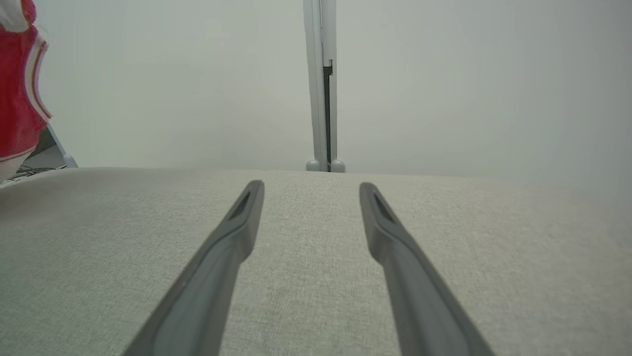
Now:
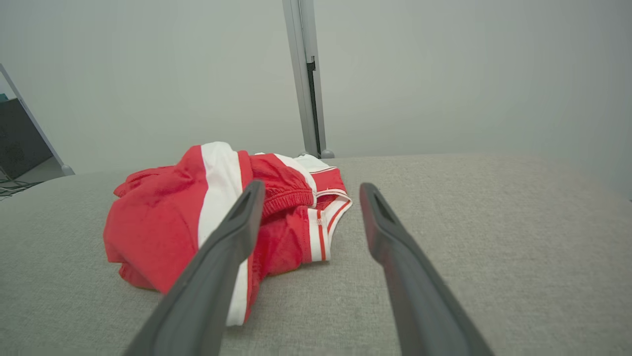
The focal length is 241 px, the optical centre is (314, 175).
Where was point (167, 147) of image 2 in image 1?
[171, 144]
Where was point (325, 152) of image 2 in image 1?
[335, 162]
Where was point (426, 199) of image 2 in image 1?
[457, 236]
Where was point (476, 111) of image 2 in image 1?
[502, 130]
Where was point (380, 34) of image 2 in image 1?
[406, 41]
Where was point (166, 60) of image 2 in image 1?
[175, 54]
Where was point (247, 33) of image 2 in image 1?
[262, 31]
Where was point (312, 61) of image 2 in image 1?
[329, 65]
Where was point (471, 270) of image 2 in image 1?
[520, 342]
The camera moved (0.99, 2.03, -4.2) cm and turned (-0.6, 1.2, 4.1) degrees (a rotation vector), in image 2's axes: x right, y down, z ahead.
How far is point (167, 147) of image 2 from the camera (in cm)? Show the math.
Same point in image 1: (171, 144)
Lens distortion: small
With the camera's turn undone = (171, 144) rotated by (0.6, -1.2, -4.1) degrees = (162, 152)
Shift in x = 162 - 167 = -5 px, too small to triangulate
Depth by eye ~ 77.8 cm
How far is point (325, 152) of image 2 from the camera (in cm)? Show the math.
Same point in image 1: (335, 162)
Lens distortion: small
With the camera's turn undone = (335, 162) rotated by (0.6, -1.2, -4.1) degrees = (329, 158)
Shift in y = 158 - 152 = 6 px, too small to triangulate
Depth by eye ~ 70.7 cm
